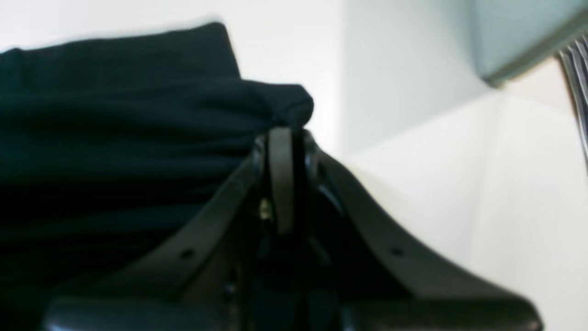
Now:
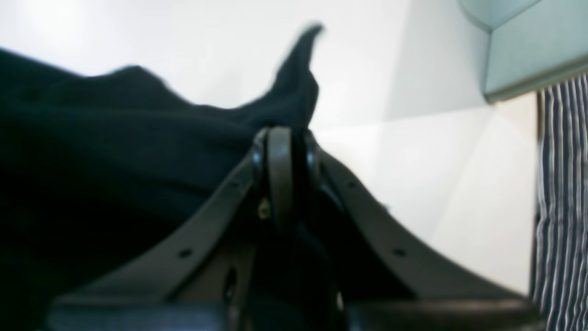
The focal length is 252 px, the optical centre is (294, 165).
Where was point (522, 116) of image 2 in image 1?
[544, 90]
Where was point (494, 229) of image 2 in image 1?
[551, 264]
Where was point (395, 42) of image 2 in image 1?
[336, 50]
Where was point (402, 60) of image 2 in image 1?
[351, 70]
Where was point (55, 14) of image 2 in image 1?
out of view
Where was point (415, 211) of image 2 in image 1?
hidden
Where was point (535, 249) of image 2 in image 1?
out of view
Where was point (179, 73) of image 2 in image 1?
hidden
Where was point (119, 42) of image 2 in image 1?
out of view
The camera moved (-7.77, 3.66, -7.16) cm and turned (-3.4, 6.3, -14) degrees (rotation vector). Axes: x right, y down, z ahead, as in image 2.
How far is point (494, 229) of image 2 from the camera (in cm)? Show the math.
Match in image 1: (551, 264)
Lens distortion: small
With the camera's turn undone = (551, 264) rotated by (3.4, -6.3, 14) degrees = (470, 288)
Parallax in y = 288 - 229 = 59 px
Pixels from centre = 288 - 165 = 123 px
Depth = (focal length * move down - pixels from centre * move ahead) / parallax = (252 * 3.66 - 123 * (-7.16)) / 59 = (922.32 - (-880.68)) / 59 = 1803 / 59 = 30.6 cm
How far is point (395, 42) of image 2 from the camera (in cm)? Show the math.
Match in image 1: (336, 50)
Lens distortion: small
With the camera's turn undone = (336, 50) rotated by (3.4, -6.3, 14) degrees = (337, 44)
Parallax in x = 337 - 395 = -58 px
Pixels from centre = 337 - 294 = 43 px
Depth = (focal length * move right - pixels from centre * move ahead) / parallax = (252 * (-7.77) - 43 * (-7.16)) / (-58) = (-1958.04 - (-307.88)) / (-58) = -1650.16 / (-58) = 28.5 cm
